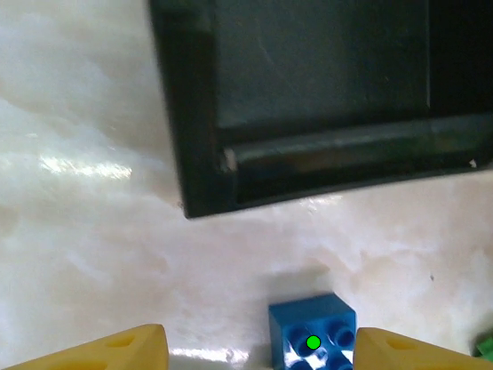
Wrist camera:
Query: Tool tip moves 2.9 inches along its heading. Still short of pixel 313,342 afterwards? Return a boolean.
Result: False
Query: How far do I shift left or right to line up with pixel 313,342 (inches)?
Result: That's 0.8 inches to the right.
